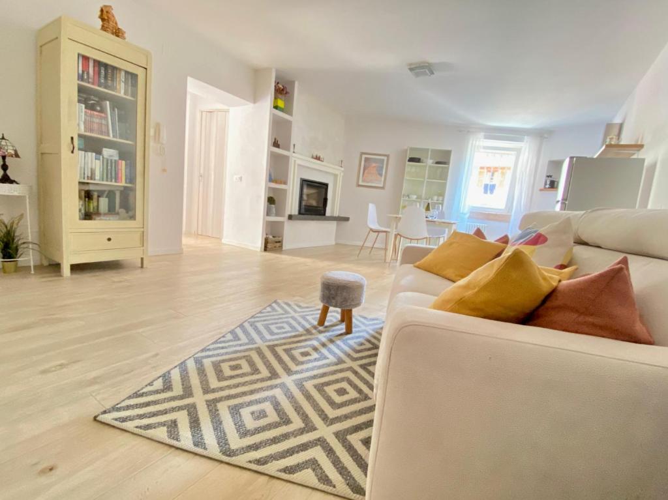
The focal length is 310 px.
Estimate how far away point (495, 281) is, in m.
0.74
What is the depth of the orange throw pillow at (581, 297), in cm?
69.8
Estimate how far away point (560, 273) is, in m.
1.07
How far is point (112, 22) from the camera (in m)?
2.56
